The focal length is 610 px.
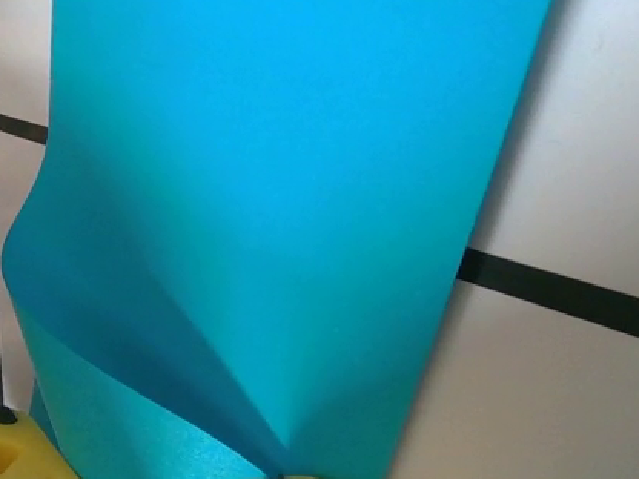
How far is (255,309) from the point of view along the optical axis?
0.091 metres

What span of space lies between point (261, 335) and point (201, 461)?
31 millimetres

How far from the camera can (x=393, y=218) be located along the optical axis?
7.6 centimetres

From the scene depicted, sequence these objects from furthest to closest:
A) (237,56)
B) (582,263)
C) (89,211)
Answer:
(89,211) > (237,56) > (582,263)

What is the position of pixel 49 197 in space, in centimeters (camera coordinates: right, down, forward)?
(-5.5, -0.9, 12.0)

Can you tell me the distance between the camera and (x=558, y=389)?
0.069m

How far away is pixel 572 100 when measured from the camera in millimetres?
64

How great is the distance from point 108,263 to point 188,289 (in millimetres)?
23

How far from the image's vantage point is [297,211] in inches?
3.28

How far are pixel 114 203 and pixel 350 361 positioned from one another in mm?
54

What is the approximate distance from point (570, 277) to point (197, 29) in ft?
0.202

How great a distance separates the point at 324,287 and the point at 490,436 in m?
0.028

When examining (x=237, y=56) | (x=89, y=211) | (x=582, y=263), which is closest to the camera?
(x=582, y=263)

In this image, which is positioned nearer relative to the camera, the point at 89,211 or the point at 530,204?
the point at 530,204

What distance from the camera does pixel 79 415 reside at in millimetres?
123

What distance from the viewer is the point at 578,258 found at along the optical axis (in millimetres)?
66

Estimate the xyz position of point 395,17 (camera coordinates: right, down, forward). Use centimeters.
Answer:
(0.8, -2.5, 7.2)

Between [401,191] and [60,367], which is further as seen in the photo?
[60,367]

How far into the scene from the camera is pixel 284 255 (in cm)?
8.6

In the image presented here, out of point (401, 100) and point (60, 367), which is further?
point (60, 367)

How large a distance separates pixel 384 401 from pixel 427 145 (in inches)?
1.35

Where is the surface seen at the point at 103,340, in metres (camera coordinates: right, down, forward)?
(-0.043, 0.020, 0.116)

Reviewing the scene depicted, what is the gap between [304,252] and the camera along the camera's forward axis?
84mm
